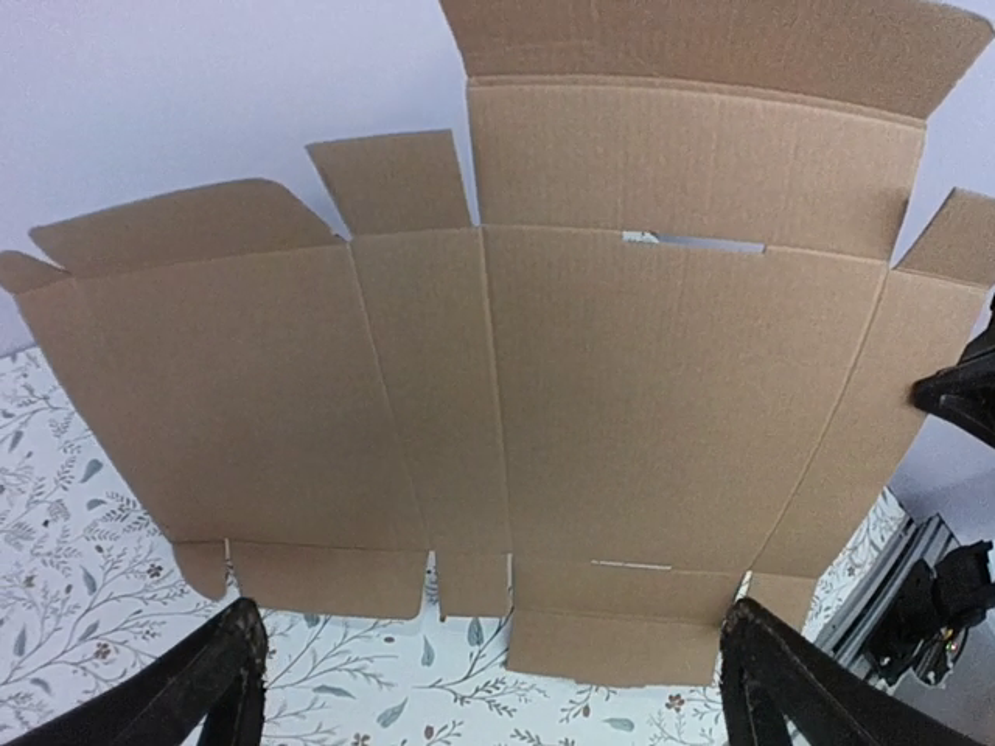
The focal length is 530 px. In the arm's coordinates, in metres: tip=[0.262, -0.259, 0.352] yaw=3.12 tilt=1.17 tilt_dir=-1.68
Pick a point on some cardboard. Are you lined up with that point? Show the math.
Cardboard: pixel (638, 423)
Spot straight below the gripper: (398, 721)
Error right in the picture ≈ 0.096 m
Error up in the picture ≈ 0.131 m
Picture right, in the arm's axes = (cos(yaw), sin(yaw)) = (cos(3.12), sin(3.12)) = (-1.000, 0.022)
Picture up, in the arm's axes = (-sin(yaw), cos(yaw)) = (-0.022, -1.000)
Move = error right · picture right + error up · picture up = 0.096 · (-1.000, 0.022) + 0.131 · (-0.022, -1.000) = (-0.099, -0.129) m
Target = tip + move = (0.262, -0.259) + (-0.099, -0.129) = (0.163, -0.388) m
Length of the move = √((-0.099)² + (-0.129)²) = 0.163 m
Lined up (within 0.02 m)? 0.163 ≥ 0.02, so no
